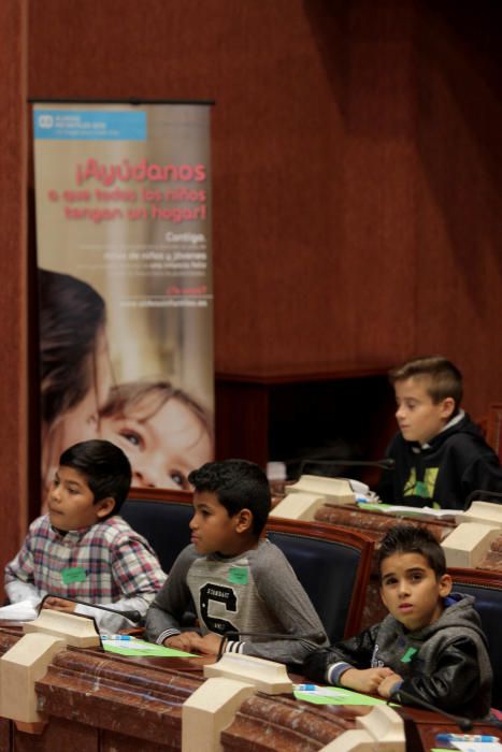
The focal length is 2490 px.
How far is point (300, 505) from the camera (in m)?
6.722
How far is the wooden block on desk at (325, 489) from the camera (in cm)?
694.4
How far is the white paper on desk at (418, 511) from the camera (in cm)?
659.8
